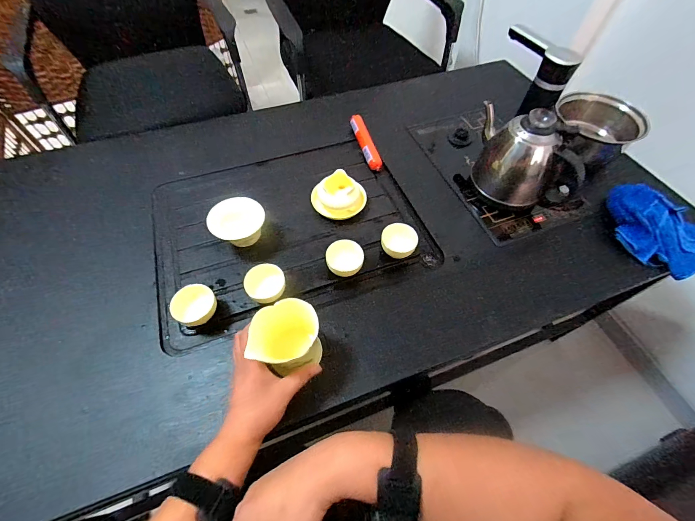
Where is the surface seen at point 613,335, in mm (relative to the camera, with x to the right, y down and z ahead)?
(843, 239, 1011)

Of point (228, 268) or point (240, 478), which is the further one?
point (228, 268)

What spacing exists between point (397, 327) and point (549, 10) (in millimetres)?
1018

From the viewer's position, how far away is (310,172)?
0.647 m

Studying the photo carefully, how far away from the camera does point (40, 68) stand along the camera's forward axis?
107.8 centimetres

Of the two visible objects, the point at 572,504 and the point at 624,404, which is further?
the point at 624,404

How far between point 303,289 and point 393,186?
0.287m

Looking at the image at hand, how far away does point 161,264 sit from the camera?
53.3 cm

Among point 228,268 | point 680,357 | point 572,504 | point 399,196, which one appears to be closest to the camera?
point 572,504

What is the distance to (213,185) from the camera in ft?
2.059

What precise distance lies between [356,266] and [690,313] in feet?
3.174

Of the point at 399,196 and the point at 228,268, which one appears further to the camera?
the point at 399,196

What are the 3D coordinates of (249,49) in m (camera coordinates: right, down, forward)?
(-0.652, -1.392, 2.067)

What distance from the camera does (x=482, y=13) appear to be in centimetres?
107.8

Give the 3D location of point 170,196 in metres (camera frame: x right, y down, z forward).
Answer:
(-0.346, -0.125, 0.612)

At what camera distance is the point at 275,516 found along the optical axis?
10.23 inches

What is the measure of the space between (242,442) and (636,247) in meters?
0.677

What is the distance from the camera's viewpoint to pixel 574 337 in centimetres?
109.1

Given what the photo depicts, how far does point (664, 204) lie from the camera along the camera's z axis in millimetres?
557

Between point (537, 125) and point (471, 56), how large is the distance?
34.68 inches

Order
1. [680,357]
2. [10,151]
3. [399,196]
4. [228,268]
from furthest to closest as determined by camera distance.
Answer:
[10,151]
[680,357]
[399,196]
[228,268]

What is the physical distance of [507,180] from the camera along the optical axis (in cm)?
58.4

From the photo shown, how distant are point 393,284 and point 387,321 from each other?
2.69 inches
